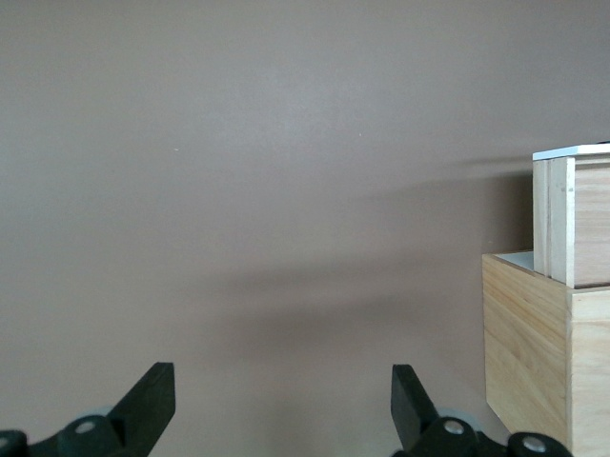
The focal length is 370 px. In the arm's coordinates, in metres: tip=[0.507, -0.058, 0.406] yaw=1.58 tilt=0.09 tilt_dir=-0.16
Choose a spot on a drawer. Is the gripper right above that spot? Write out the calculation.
Drawer: at (572, 218)
Spot straight below the gripper: (305, 226)
Error right in the picture ≈ 0.288 m
Error up in the picture ≈ 0.033 m
Picture right, in the arm's axes = (cos(yaw), sin(yaw)) = (cos(1.58), sin(1.58)) = (-0.009, 1.000)
Picture up, in the arm's axes = (-sin(yaw), cos(yaw)) = (-1.000, -0.009)
Move = error right × picture right + error up × picture up = 0.288 × (-0.009, 1.000) + 0.033 × (-1.000, -0.009) = (-0.036, 0.288) m
Goal = tip + move = (0.507, -0.058) + (-0.036, 0.288) = (0.471, 0.230) m
Distance to move = √((-0.036)² + 0.288²) = 0.290 m
Lined up (within 0.02 m)? 0.290 ≥ 0.02, so no
